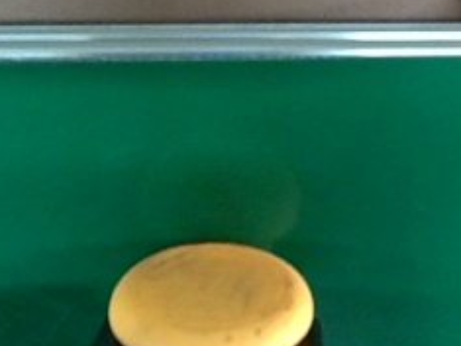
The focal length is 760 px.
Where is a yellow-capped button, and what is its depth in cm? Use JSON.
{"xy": [210, 311], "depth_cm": 13.9}
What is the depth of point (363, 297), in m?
0.167
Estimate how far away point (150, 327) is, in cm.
13.5
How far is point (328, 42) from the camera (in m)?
0.157
